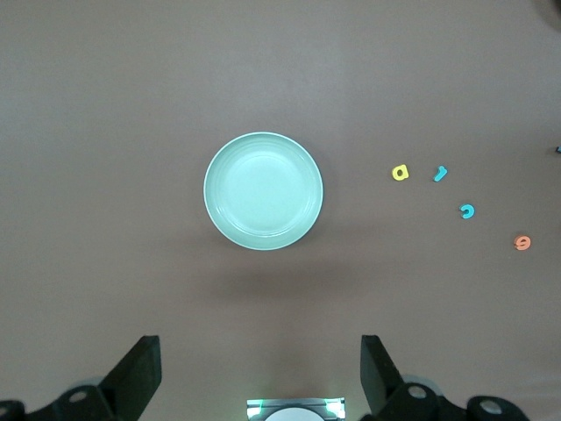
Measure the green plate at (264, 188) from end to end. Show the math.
Real size ~ 19.6 cm
Edge pixels: (204, 191), (322, 191)
Size in pixels = 322 - 204 = 118 px
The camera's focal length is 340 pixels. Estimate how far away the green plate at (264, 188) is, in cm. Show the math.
Distance from the camera = focal length * real size / size in pixels = 340 * 19.6 / 118 = 56.5 cm
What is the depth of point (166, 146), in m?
0.58
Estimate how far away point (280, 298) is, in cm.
63.1
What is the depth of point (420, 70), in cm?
55.0
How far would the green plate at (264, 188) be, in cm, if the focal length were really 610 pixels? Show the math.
Distance from the camera = focal length * real size / size in pixels = 610 * 19.6 / 118 = 101.3 cm
